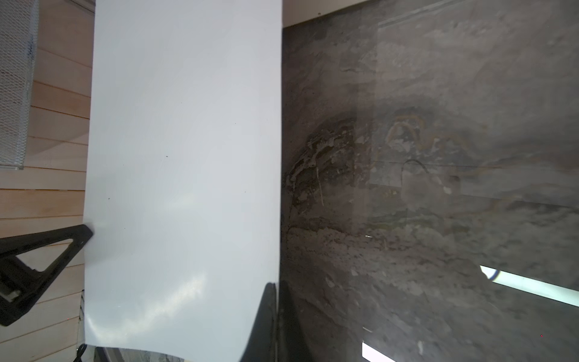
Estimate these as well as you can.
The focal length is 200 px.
Input: what is distance of the spot at pixel (473, 141) to the camera
Reply in plain English.
Output: The depth of the spot at pixel (473, 141) is 0.101 m.
Input: How far away from the viewer does the spot at pixel (406, 234) sit? Reply in plain English.
Output: The range from the camera to the spot at pixel (406, 234) is 0.116 m.
Input: Along the viewing direction, how far away is the spot at pixel (291, 204)? Reply in plain English.
Output: By my estimate, the spot at pixel (291, 204) is 0.164 m from the camera.
Input: how much farther is the spot at pixel (191, 219) compared to the spot at pixel (411, 245)
Reply in plain English.
Output: The depth offset of the spot at pixel (191, 219) relative to the spot at pixel (411, 245) is 0.051 m.
